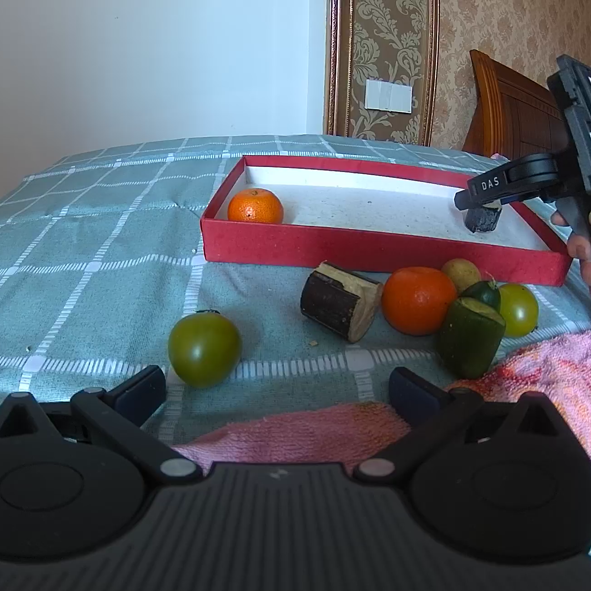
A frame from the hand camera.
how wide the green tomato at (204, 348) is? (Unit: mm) 34 millimetres
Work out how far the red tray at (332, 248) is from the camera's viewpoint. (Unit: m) 0.222 metres
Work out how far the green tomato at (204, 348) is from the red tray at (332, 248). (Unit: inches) 4.7 inches
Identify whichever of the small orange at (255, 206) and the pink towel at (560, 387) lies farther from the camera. the small orange
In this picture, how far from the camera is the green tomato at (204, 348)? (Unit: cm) 13.8 centimetres
